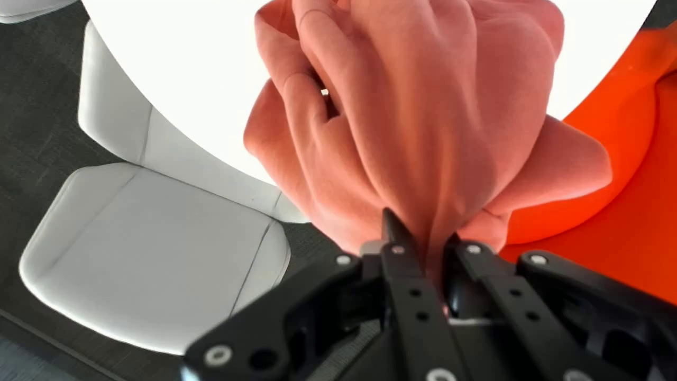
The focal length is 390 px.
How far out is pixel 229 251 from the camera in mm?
1009

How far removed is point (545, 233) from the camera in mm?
1184

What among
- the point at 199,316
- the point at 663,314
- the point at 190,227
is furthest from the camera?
the point at 190,227

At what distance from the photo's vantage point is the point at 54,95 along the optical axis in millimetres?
1416

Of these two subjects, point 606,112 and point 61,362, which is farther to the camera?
point 61,362

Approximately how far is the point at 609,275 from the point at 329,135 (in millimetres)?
1181

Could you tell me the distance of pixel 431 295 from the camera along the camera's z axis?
0.10 metres

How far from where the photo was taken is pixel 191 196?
3.487ft

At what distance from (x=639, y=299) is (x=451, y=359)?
6.3 cm

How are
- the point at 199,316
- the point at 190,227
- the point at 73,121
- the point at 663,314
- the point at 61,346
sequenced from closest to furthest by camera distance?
the point at 663,314, the point at 199,316, the point at 190,227, the point at 73,121, the point at 61,346

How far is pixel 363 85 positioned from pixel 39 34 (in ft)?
5.33

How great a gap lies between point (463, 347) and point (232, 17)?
619 mm

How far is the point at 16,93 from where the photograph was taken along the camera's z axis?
1423mm

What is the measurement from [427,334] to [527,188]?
12.1 centimetres

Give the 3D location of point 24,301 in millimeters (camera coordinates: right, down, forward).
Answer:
(-1608, 554, 1969)

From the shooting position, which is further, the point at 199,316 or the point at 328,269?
the point at 199,316

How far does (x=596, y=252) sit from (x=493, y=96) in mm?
1164

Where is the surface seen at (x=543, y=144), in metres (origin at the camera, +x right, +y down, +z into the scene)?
(0.093, -0.022, 0.178)

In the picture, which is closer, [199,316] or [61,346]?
[199,316]

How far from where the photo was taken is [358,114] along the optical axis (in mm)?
164

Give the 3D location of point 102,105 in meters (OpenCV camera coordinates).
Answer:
(-0.519, -0.188, 0.846)

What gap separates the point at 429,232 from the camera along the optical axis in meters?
0.15

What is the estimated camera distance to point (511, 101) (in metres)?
0.16
